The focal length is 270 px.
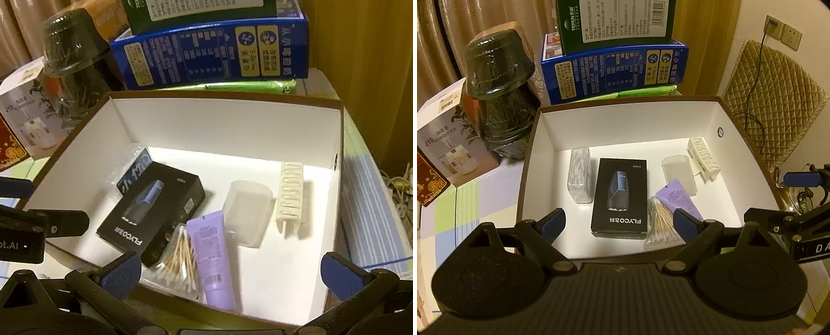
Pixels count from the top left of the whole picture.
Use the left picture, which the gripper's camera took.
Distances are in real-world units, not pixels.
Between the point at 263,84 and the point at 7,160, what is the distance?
0.577 m

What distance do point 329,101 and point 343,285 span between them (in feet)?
0.780

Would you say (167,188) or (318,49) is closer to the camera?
(167,188)

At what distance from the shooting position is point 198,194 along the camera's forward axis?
35.0 cm

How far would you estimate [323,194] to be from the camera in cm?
33.5

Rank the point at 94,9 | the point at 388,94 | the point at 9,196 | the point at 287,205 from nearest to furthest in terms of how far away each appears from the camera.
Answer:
the point at 9,196
the point at 287,205
the point at 94,9
the point at 388,94

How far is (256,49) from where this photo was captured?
33.8 cm

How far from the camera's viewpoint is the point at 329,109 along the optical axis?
0.289 m

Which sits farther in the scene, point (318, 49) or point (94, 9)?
point (318, 49)

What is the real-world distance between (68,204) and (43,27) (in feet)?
0.935

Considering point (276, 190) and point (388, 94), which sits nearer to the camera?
point (276, 190)

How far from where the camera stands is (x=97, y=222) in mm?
383

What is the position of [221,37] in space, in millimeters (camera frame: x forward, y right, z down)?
(335, 18, -172)

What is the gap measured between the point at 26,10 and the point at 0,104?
1122 mm

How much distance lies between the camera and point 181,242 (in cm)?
30.6

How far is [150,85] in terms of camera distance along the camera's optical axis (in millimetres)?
413

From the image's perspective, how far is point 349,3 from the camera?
0.443 metres

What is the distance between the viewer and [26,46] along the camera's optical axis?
47.82 inches

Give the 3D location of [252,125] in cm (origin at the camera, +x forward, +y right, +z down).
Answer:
(35.3, 5.9, -5.5)

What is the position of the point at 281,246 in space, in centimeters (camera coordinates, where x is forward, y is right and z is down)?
(30.1, 8.7, 9.1)

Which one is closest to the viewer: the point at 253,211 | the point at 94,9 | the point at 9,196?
the point at 9,196

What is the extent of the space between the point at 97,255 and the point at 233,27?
35.0 cm

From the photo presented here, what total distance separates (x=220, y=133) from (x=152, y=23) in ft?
0.612
